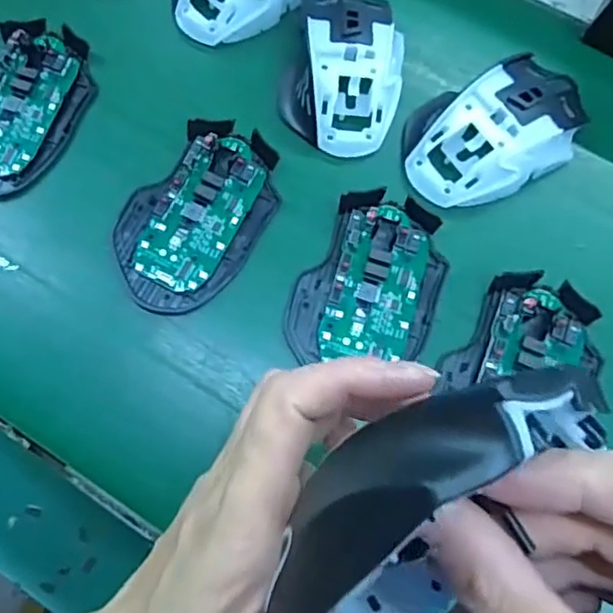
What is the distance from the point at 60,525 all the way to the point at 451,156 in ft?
0.946

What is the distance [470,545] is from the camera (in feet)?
0.500

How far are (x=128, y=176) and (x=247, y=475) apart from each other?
0.231 metres

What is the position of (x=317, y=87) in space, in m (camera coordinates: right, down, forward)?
(0.007, -0.126, 0.356)

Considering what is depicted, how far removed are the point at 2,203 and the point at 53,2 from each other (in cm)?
14.2

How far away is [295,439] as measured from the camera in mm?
179

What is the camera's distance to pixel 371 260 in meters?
0.348

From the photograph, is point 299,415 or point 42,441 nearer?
point 299,415

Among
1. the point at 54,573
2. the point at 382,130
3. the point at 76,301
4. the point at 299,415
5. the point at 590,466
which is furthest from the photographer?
the point at 382,130

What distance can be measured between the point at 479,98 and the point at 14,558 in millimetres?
341

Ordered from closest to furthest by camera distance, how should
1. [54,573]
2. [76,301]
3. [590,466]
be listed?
1. [590,466]
2. [54,573]
3. [76,301]

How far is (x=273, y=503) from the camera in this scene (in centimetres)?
17.7

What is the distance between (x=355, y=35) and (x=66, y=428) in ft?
0.889

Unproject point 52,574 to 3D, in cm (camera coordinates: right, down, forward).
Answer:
(-12.2, 12.8, 30.5)

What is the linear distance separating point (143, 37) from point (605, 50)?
0.969 ft

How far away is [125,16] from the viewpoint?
0.383 meters

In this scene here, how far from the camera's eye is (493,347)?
1.121 ft

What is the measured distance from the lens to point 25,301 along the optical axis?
1.091 ft

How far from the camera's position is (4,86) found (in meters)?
0.351

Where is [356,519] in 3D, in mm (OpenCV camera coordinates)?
(11, 47, 147)

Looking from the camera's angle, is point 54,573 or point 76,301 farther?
point 76,301

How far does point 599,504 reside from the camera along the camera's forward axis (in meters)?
0.146

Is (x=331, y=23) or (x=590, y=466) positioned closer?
(x=590, y=466)
